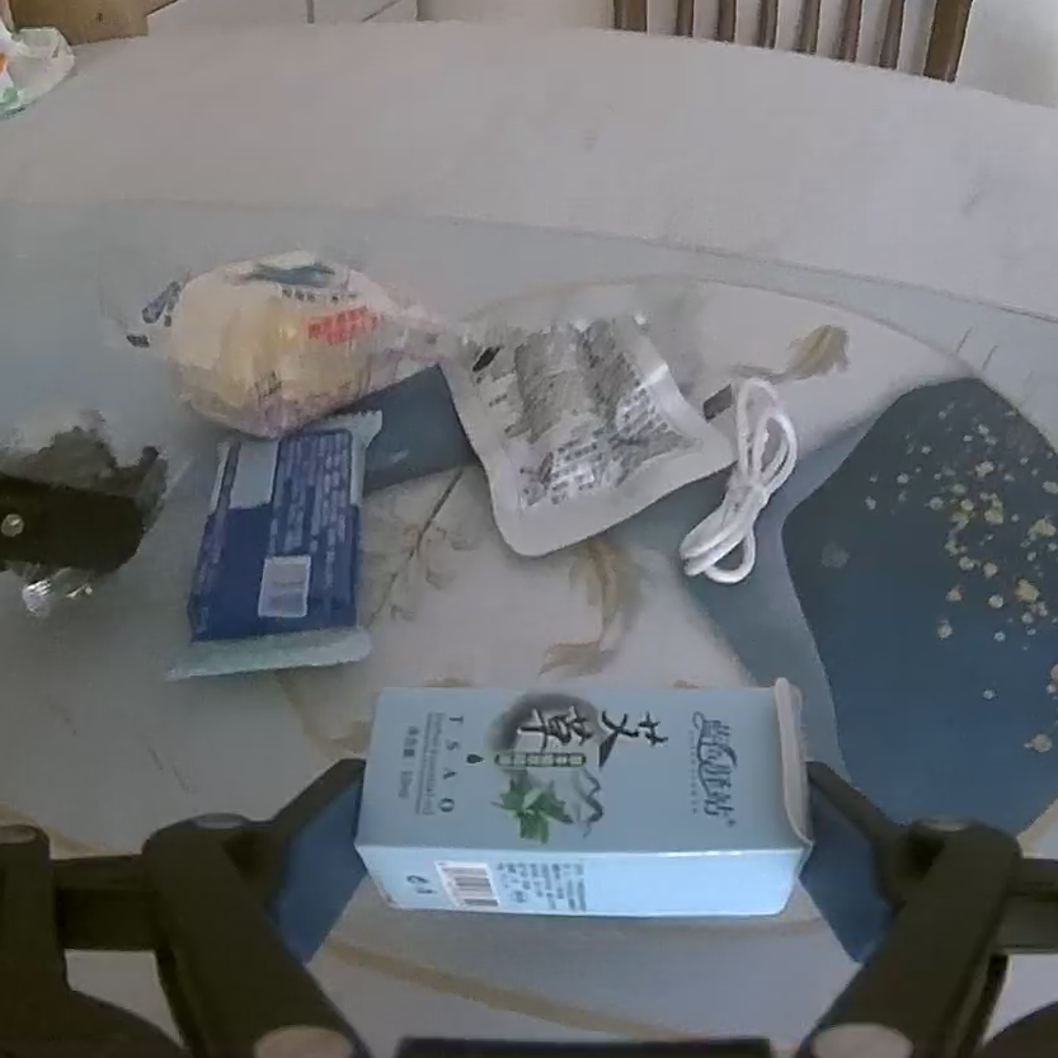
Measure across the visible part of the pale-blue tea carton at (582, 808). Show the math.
True size ≈ 3.3 cm
Edge pixels: (580, 692), (585, 916)
Size in pixels = √((585 − 580)² + (916 − 692)²) = 224 px
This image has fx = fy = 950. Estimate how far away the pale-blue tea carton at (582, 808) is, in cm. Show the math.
Depth = focal length × true size / size in pixels = 950 × 3.3 / 224 = 14.0 cm
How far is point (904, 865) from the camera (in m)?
0.10
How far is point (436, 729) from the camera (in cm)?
13.6
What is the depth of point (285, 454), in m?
0.26
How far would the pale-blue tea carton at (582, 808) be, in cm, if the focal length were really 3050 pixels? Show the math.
Depth = focal length × true size / size in pixels = 3050 × 3.3 / 224 = 44.9 cm
